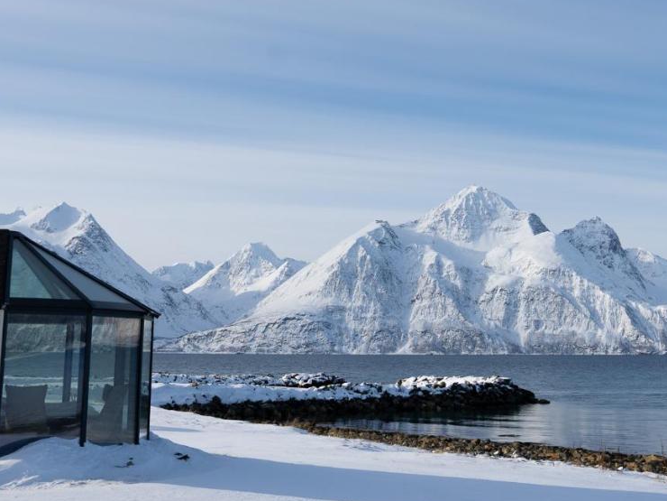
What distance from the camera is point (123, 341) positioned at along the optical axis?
1717 cm

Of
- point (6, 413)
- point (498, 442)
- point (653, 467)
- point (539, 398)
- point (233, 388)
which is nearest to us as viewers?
point (6, 413)

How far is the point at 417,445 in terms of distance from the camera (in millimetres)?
27478

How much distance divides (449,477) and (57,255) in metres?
8.44

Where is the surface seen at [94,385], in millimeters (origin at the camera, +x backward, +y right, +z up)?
(-15743, -4074, -2282)

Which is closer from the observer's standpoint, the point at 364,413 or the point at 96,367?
the point at 96,367

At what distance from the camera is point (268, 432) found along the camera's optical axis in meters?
27.1

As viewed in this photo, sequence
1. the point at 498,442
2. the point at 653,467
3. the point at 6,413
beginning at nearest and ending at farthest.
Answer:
the point at 6,413, the point at 653,467, the point at 498,442

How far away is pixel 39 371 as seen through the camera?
15551mm

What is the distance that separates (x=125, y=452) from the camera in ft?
51.1

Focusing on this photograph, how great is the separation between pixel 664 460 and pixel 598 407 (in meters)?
33.8

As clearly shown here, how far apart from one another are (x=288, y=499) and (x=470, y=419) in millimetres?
38363

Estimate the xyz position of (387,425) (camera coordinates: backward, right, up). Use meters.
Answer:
(-44.48, 2.52, -8.27)

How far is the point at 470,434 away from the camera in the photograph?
40086 millimetres

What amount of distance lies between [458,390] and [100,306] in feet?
172

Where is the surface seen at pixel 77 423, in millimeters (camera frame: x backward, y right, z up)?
(-15744, -4344, -2937)

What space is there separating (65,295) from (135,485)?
3527mm

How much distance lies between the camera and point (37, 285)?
606 inches

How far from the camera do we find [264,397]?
51323 millimetres

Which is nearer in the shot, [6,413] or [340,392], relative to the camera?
[6,413]

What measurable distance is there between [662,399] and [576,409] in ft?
40.3

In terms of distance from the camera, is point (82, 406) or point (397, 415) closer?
point (82, 406)

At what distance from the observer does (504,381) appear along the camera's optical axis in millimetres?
73374
